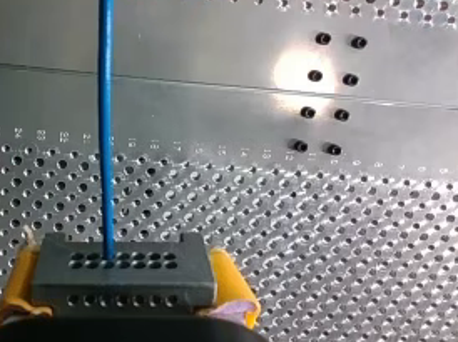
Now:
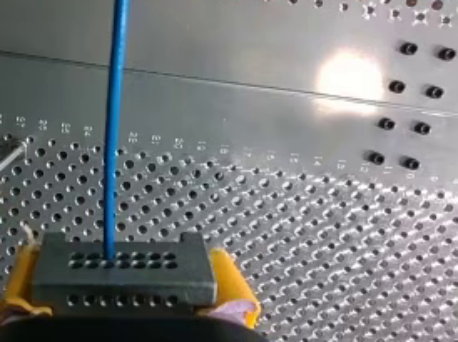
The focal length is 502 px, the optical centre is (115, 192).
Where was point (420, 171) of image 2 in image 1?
[343, 156]
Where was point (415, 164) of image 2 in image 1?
[337, 150]
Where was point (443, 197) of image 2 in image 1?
[367, 181]
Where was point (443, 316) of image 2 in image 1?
[375, 295]
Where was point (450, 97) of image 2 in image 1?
[365, 84]
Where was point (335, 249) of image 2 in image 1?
[267, 236]
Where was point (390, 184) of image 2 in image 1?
[315, 170]
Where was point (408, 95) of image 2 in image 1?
[326, 84]
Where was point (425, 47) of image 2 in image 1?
[338, 37]
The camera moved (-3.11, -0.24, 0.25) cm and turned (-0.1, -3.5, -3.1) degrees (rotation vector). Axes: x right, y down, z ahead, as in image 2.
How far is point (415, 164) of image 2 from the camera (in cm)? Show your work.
Match in image 1: (337, 150)
Lens distortion: small
With the camera's turn undone = (337, 150) rotated by (0.1, 3.5, 3.1) degrees = (377, 161)
Shift in x = 377 - 415 = -38 px
Pixels from centre = 377 - 115 = 262 px
Depth = (focal length * move right - pixels from centre * move ahead) / shift = (502 * (-3.11) - 262 * 0.25) / (-38) = (-1561.22 - 65.5) / (-38) = -1626.72 / (-38) = 42.8 cm
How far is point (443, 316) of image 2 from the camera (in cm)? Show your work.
Match in image 1: (375, 295)
Lens distortion: small
With the camera's turn undone = (375, 295) rotated by (0.1, 3.5, 3.1) degrees = (409, 313)
Shift in x = 409 - 443 = -34 px
Pixels from centre = 409 - 115 = 294 px
Depth = (focal length * move right - pixels from centre * move ahead) / shift = (502 * (-3.11) - 294 * 0.25) / (-34) = (-1561.22 - 73.5) / (-34) = -1634.72 / (-34) = 48.1 cm
